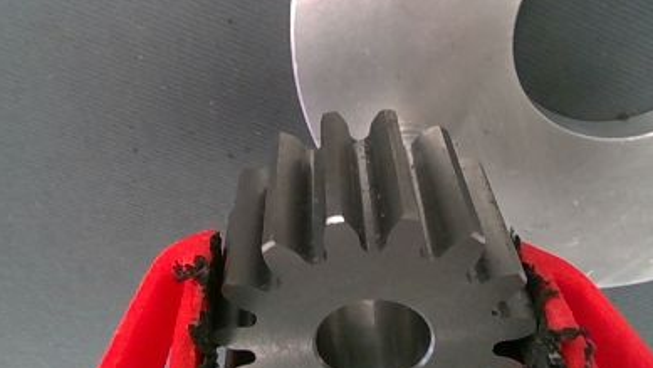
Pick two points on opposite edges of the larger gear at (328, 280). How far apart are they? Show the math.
True span ≈ 3.7 cm
Edge pixels: (228, 303), (511, 239)
Span in pixels = sqrt((511 - 228)^2 + (303 - 239)^2) = 290 px
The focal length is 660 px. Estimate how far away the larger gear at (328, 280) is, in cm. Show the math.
Distance from the camera = focal length * true span / span in pixels = 660 * 3.7 / 290 = 8.4 cm
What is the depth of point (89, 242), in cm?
16.2
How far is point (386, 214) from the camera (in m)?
0.079
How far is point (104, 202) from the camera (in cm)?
15.6
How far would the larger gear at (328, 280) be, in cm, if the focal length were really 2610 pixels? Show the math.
Distance from the camera = focal length * true span / span in pixels = 2610 * 3.7 / 290 = 33.3 cm
